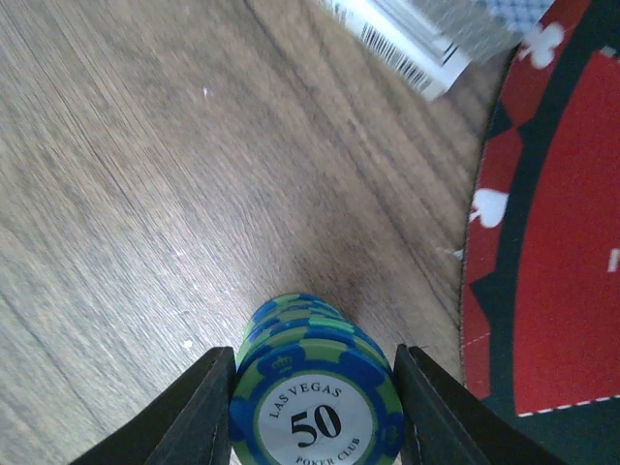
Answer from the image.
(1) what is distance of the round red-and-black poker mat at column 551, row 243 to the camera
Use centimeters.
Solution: 13.9 cm
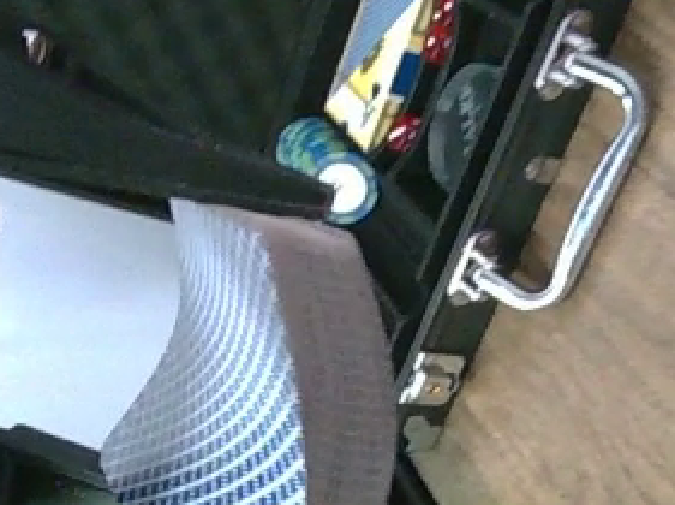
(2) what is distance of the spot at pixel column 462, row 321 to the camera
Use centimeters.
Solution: 41.1 cm
